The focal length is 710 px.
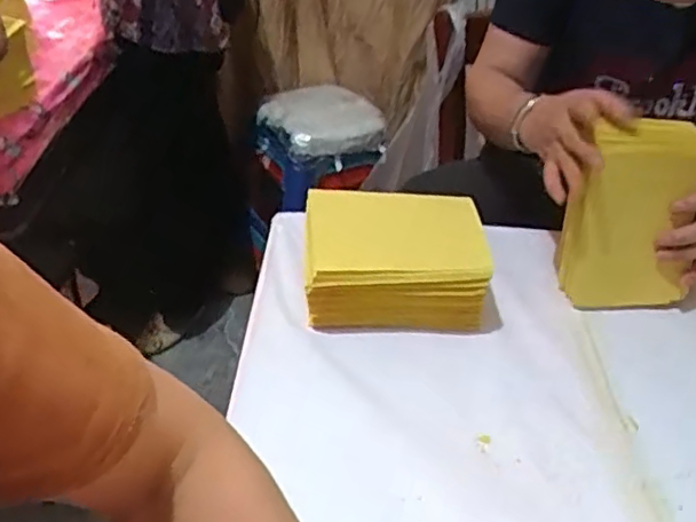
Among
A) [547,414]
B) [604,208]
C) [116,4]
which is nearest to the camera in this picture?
[547,414]

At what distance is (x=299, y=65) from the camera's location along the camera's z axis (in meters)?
2.001

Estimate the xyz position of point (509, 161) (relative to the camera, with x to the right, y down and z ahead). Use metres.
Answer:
(0.224, -0.137, 0.966)

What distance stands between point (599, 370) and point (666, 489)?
0.413 feet

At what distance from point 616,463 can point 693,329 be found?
0.202 metres

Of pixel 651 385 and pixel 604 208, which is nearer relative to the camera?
pixel 651 385

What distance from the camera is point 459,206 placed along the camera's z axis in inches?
27.17

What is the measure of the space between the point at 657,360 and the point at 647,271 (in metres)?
0.169

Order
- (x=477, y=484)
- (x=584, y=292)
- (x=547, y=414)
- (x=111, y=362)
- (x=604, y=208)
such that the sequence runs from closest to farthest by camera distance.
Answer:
1. (x=111, y=362)
2. (x=477, y=484)
3. (x=547, y=414)
4. (x=604, y=208)
5. (x=584, y=292)

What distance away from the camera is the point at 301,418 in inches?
21.80

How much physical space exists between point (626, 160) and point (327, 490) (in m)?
0.407

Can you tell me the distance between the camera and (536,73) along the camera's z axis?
3.266ft

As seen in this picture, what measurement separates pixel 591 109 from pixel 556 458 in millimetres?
331

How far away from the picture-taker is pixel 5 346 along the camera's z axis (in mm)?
234

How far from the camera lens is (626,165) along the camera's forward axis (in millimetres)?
662

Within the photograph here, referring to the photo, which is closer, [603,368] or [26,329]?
[26,329]

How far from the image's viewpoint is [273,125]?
5.796 ft

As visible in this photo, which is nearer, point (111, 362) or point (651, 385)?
point (111, 362)

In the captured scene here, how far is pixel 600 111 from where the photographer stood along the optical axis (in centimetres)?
66.5

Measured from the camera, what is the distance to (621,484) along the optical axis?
0.527m

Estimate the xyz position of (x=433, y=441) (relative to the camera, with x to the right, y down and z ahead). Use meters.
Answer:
(0.067, 0.141, 0.548)

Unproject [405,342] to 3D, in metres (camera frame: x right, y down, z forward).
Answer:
(0.053, 0.075, 0.648)

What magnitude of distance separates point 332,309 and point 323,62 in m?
1.465
